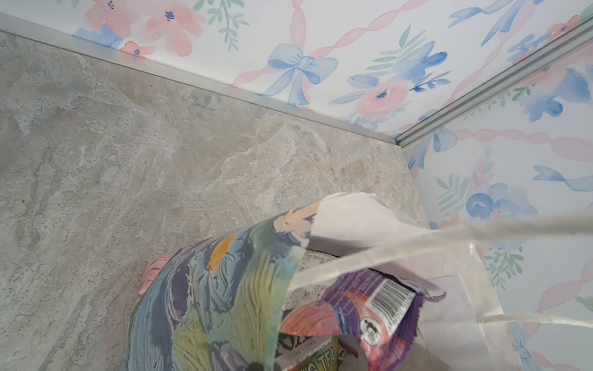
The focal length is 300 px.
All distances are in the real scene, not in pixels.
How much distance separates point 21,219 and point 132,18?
26.2cm

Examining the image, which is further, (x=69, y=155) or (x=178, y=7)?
(x=178, y=7)

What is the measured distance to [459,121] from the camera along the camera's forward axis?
2.843 ft

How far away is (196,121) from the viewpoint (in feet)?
1.39

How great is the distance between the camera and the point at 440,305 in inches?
9.32

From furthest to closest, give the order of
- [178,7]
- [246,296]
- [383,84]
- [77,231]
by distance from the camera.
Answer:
1. [383,84]
2. [178,7]
3. [77,231]
4. [246,296]

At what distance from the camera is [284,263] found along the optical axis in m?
0.09

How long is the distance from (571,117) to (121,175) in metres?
0.89

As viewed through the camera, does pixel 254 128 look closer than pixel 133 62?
No

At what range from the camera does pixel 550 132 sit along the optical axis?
29.18 inches

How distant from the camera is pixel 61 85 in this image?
31.1 centimetres

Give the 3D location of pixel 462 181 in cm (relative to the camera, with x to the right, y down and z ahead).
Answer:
(43.8, -0.6, 85.1)

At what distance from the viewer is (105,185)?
0.30m

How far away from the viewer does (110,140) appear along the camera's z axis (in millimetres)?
325

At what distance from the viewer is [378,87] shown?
0.69 metres

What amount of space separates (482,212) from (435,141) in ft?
0.71

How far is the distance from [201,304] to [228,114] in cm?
38.6

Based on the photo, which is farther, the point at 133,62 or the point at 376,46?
the point at 376,46

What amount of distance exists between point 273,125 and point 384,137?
1.462ft

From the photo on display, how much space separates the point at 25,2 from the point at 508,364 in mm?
549

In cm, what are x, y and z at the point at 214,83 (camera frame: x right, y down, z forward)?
(-13.9, -15.6, 49.4)

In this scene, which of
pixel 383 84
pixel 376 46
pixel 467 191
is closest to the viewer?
pixel 376 46

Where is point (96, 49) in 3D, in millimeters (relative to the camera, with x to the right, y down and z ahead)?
(-257, -162, 369)
